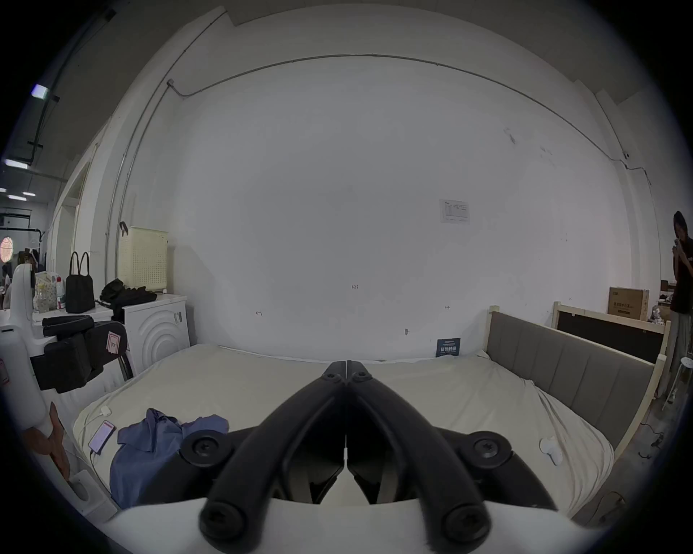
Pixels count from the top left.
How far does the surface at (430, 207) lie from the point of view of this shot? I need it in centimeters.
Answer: The depth is 124 centimeters.
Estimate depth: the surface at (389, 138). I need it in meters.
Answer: Roughly 1.23 meters from the viewpoint.
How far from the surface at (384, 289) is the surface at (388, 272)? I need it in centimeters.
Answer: Close to 11 centimeters.
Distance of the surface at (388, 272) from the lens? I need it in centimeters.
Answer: About 126 centimeters from the camera.
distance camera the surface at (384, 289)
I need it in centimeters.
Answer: Around 127 centimeters.
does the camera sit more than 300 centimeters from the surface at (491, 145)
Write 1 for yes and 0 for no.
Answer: 0
